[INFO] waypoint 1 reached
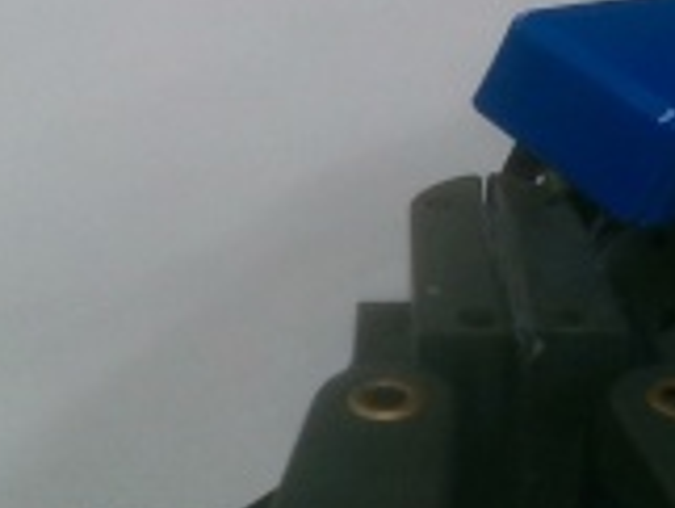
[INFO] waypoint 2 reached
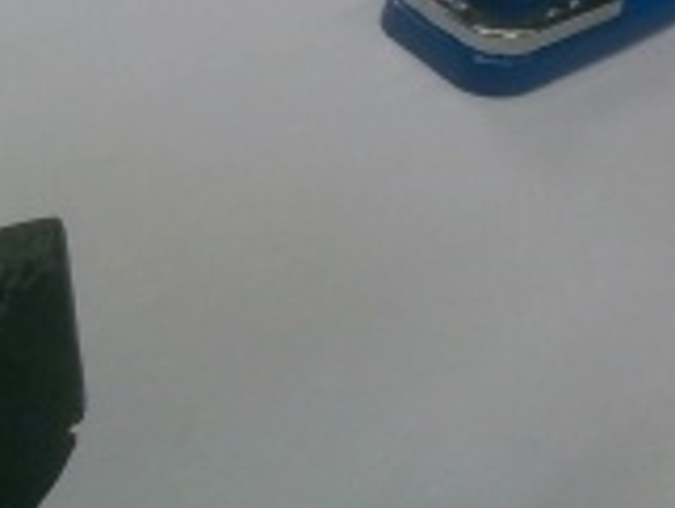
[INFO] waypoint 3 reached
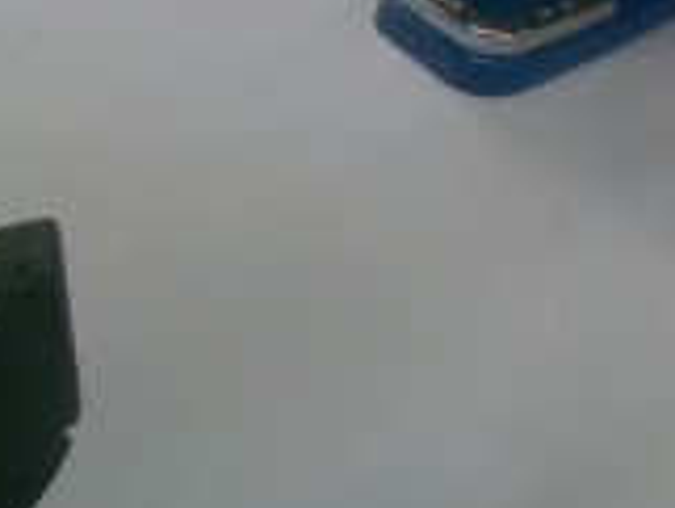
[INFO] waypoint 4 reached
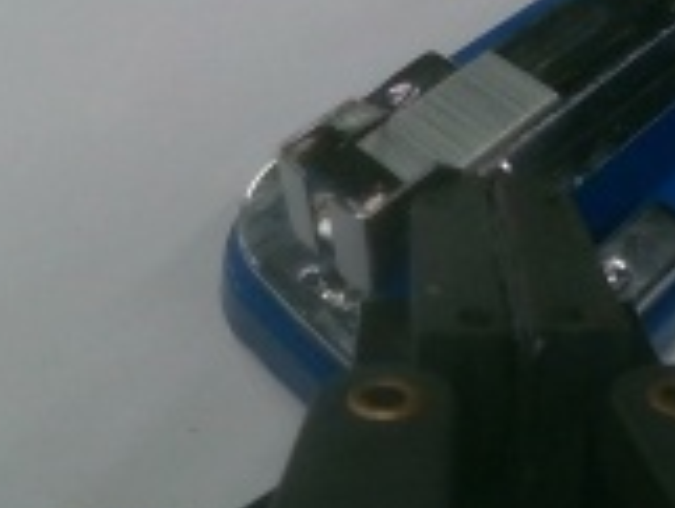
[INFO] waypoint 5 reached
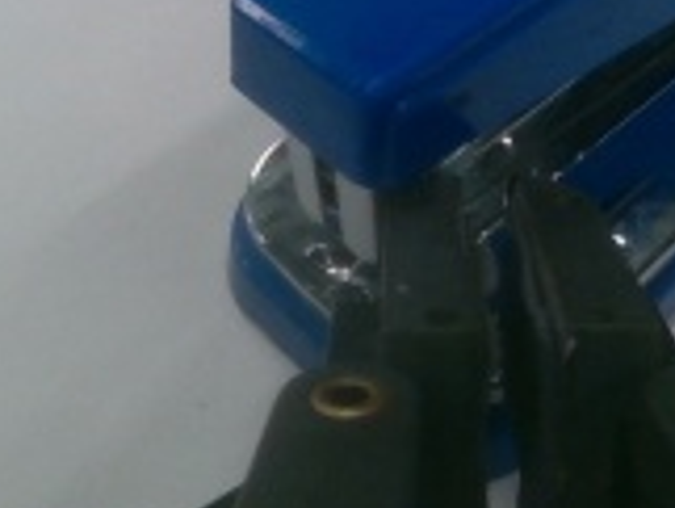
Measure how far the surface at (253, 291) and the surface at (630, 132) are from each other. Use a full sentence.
The actual distance between the surface at (253, 291) and the surface at (630, 132) is close to 2.3 in.
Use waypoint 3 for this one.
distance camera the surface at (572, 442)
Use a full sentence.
Relative to the camera, the surface at (572, 442) sits at a depth of 6.6 in.
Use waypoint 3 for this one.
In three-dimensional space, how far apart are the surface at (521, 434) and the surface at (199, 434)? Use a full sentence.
The surface at (521, 434) and the surface at (199, 434) are 2.3 in apart.
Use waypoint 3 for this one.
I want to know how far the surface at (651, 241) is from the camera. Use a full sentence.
Looking through the camera, the surface at (651, 241) is about 7.9 in away.
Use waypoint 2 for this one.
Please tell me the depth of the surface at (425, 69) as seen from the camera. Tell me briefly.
The depth of the surface at (425, 69) is 9.9 in.
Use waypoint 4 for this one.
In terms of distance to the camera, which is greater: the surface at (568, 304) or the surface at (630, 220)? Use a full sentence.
Looking at the surface at (568, 304) and the surface at (630, 220), the one further back is the surface at (630, 220).
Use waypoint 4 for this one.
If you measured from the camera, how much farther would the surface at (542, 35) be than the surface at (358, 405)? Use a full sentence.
How much farther the surface at (542, 35) is than the surface at (358, 405) from the camera: 1.9 in.
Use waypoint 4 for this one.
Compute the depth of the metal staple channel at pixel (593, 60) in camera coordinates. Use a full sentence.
The camera is separated from the metal staple channel at pixel (593, 60) by 4.6 in.
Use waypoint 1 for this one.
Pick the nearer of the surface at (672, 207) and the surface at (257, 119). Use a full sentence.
From the camera's viewpoint, the closer of the surface at (672, 207) and the surface at (257, 119) is the surface at (672, 207).
